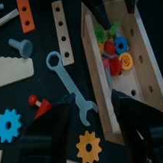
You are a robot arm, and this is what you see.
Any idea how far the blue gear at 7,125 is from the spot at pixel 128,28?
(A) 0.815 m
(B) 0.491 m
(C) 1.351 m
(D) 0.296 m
D
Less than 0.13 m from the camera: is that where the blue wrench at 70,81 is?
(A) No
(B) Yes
A
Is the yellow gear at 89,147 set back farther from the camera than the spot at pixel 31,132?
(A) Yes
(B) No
A
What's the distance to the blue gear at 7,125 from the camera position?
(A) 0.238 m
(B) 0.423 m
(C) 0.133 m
A
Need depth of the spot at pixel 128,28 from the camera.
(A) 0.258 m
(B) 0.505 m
A
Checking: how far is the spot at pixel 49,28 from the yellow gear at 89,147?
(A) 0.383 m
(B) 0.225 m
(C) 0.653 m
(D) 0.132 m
B
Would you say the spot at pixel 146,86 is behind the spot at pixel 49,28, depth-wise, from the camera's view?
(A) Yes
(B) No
B
